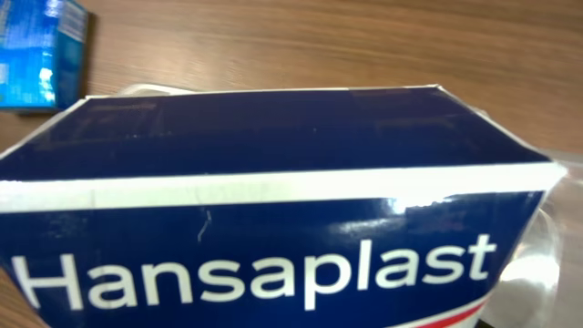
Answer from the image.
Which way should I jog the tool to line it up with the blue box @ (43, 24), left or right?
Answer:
left
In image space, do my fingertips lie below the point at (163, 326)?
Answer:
no
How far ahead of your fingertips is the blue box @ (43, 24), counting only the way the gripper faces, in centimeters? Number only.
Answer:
23.5
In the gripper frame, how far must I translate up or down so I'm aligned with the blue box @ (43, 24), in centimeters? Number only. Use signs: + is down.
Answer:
-7.6
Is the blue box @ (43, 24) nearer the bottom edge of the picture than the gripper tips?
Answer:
no
